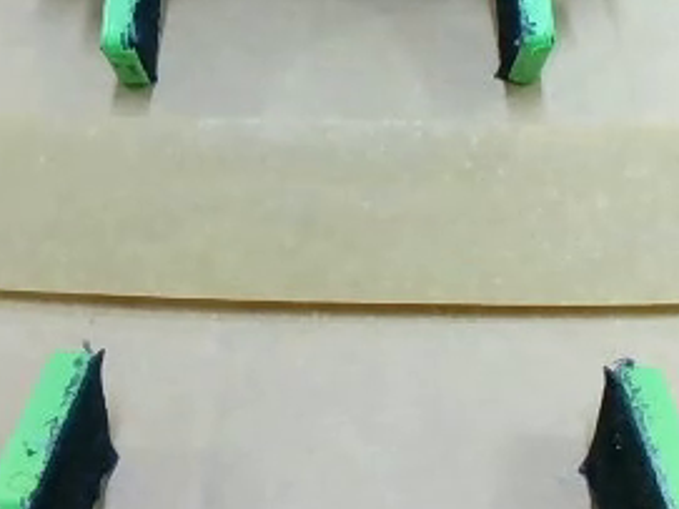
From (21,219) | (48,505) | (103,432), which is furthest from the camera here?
(21,219)

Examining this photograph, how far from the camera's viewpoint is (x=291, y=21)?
0.219 metres

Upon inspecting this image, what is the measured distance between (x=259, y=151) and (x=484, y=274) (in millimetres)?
55

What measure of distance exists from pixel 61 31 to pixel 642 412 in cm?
16.9

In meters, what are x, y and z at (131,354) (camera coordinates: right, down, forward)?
(-0.039, 0.019, 0.167)

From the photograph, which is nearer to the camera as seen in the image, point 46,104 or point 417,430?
point 417,430

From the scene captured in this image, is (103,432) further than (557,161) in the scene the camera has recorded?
No

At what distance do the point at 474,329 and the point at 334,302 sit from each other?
2.7cm

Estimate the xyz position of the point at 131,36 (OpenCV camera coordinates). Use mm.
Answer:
(-46, -48, 193)

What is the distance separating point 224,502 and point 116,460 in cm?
2.1

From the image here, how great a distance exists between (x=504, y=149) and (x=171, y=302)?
0.079m

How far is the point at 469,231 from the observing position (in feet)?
0.602

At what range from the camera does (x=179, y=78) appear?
0.686 feet

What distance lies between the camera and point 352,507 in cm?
14.9

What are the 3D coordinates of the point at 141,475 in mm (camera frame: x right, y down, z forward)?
(-34, 39, 153)

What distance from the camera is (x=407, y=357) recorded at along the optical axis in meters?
0.167

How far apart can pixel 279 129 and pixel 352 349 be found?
0.057 metres

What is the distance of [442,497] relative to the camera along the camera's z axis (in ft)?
0.489

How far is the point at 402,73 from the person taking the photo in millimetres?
208

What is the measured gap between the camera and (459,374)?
16.5cm

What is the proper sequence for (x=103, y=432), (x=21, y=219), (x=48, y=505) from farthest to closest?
(x=21, y=219) → (x=103, y=432) → (x=48, y=505)

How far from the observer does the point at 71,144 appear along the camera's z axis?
19.7 cm

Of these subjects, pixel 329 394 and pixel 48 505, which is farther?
pixel 329 394
